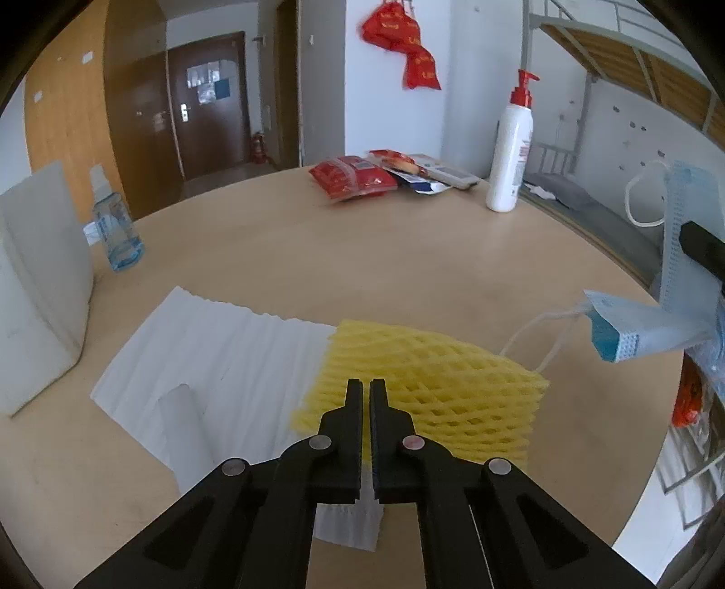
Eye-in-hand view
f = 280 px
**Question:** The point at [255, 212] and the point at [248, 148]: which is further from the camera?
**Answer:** point at [248, 148]

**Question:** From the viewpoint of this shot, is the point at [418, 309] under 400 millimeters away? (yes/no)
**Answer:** yes

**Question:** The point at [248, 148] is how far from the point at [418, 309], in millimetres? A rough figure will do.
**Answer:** 3994

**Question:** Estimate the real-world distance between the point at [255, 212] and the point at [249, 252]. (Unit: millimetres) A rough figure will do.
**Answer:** 93

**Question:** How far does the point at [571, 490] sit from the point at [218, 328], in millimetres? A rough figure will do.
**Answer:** 234

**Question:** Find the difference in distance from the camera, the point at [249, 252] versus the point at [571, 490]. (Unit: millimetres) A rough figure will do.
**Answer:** 141

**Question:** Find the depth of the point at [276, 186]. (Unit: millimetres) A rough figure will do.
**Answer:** 358

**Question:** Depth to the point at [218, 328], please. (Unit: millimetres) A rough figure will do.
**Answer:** 168

